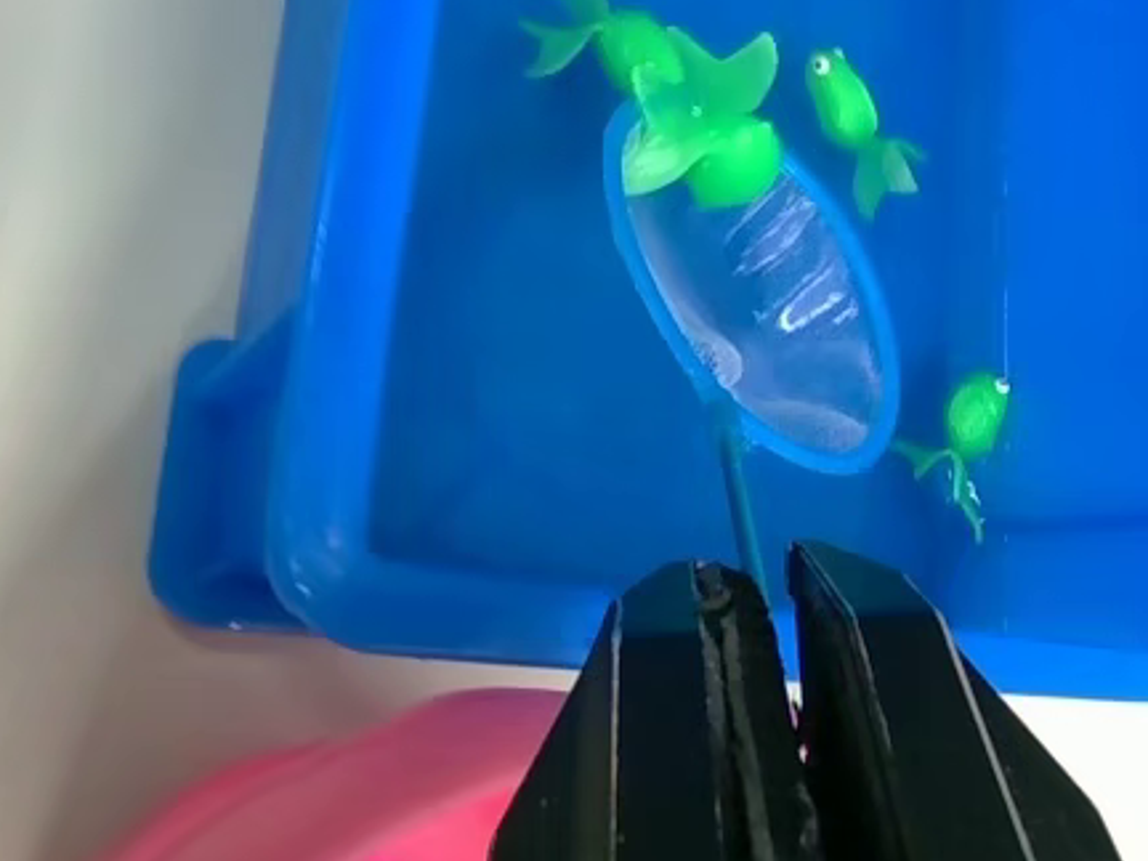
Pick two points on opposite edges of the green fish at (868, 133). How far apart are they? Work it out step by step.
Actual span: about 3.7 cm
Endpoints: (832, 51), (895, 192)
Span in pixels = sqrt((895 - 832)^2 + (192 - 51)^2) = 154 px
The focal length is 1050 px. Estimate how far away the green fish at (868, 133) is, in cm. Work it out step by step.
Distance = focal length * actual span / span in pixels = 1050 * 3.7 / 154 = 25.2 cm
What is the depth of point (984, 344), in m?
0.269
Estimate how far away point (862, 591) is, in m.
0.079
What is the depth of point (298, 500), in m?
0.117
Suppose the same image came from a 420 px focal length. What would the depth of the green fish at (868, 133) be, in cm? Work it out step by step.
Distance = focal length * actual span / span in pixels = 420 * 3.7 / 154 = 10.1 cm
